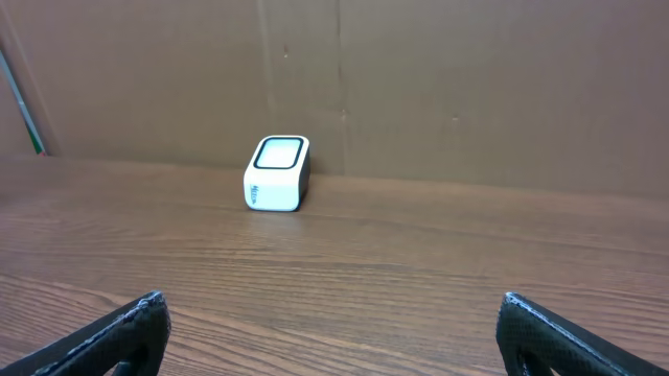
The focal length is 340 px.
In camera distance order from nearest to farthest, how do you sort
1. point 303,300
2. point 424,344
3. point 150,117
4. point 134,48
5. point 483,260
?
point 424,344 < point 303,300 < point 483,260 < point 134,48 < point 150,117

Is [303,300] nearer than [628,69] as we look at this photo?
Yes

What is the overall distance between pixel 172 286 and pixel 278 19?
1.488 feet

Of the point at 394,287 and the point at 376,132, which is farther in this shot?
the point at 376,132

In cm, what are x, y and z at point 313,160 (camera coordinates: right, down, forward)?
(-3.6, -5.2, 67.1)

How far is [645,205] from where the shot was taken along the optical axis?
1.649 feet

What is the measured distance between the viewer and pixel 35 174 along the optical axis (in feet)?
2.415

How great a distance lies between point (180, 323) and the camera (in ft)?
1.102

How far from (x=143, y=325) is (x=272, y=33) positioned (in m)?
0.594

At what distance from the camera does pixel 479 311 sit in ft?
1.094

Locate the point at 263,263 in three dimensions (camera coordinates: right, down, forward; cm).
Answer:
(-8.3, 9.5, 41.9)

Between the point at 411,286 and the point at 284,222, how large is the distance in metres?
0.216

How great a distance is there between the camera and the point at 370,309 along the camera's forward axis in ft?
1.124

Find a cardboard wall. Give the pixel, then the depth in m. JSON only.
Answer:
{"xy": [450, 85], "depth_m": 0.542}

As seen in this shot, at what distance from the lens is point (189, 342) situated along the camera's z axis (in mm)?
314

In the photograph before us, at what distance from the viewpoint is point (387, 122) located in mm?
597

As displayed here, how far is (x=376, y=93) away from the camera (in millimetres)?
582

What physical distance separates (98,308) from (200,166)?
421 mm
